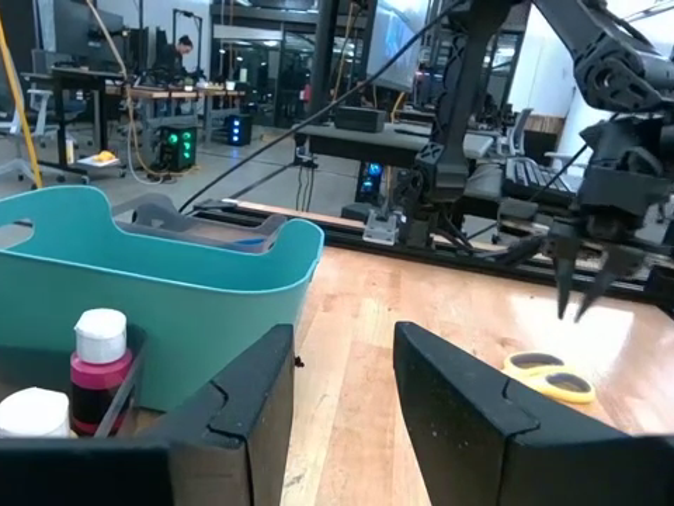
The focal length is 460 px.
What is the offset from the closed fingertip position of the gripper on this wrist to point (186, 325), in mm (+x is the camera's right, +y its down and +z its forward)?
(-97, 25, 171)

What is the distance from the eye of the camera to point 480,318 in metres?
0.57

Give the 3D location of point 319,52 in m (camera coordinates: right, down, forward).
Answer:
(-0.047, -0.502, 1.145)

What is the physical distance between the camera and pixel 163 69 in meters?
4.26

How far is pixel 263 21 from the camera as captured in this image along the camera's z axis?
4.69 meters

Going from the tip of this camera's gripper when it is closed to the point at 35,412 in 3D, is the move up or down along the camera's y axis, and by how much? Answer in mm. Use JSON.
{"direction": "down", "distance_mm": 46}

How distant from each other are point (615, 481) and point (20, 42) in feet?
14.43

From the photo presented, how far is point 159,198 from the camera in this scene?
606 millimetres

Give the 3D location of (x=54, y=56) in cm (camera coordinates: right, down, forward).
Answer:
(-221.8, -153.7, 337.7)

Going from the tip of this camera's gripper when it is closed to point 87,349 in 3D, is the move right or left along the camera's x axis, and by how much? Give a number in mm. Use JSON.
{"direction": "left", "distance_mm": 138}

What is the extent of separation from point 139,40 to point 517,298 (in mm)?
4422

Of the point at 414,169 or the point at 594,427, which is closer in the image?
the point at 594,427

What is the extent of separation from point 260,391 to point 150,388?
280mm

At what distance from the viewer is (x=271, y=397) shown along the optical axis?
0.235 ft

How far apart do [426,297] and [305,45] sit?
15.568 feet

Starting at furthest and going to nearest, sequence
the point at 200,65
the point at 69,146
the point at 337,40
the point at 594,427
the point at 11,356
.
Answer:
the point at 200,65 > the point at 69,146 > the point at 337,40 > the point at 11,356 > the point at 594,427

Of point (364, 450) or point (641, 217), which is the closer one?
point (364, 450)

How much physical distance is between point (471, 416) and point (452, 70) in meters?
0.65

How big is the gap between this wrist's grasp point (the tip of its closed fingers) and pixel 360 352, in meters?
0.35

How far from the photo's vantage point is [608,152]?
456mm

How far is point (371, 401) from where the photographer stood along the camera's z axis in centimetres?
38.5

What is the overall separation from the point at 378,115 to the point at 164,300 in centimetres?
95.7

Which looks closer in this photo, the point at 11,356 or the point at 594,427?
the point at 594,427

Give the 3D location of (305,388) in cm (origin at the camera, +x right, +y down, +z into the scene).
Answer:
(-2.8, 11.6, 38.7)

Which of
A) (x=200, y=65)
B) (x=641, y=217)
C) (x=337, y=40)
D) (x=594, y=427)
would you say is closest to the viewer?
(x=594, y=427)

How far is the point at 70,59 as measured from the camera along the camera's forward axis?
348.3cm

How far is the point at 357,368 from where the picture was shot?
427mm
